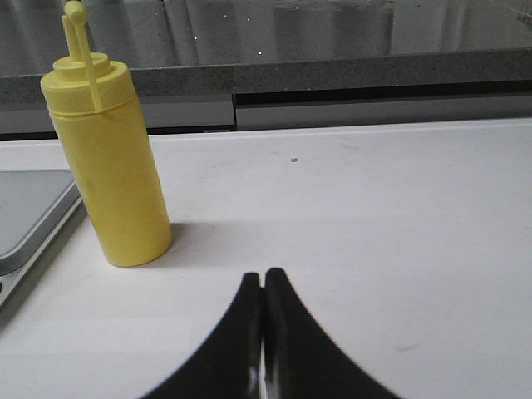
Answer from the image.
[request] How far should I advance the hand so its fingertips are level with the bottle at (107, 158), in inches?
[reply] About 7 inches.
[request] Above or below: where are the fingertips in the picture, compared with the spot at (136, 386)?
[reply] Above.
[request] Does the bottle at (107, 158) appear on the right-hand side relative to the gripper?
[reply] No.
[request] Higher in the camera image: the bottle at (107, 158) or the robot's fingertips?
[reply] The bottle at (107, 158).
